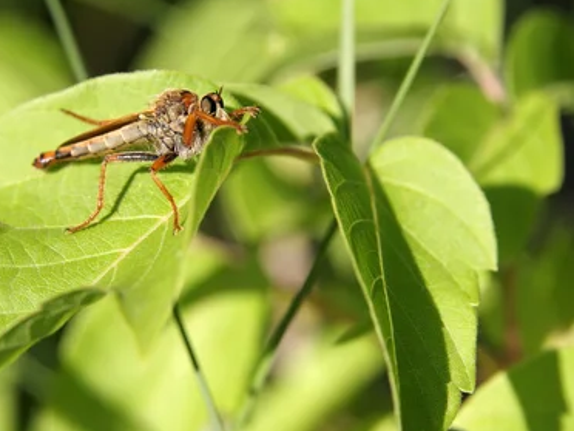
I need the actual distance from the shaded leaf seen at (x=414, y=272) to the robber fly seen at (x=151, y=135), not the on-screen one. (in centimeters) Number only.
3.3
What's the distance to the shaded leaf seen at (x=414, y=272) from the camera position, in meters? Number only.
0.170
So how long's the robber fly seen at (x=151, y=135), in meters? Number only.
0.025
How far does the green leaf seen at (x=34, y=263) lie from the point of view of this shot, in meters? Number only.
0.167
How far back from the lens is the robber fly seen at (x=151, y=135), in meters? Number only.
0.178
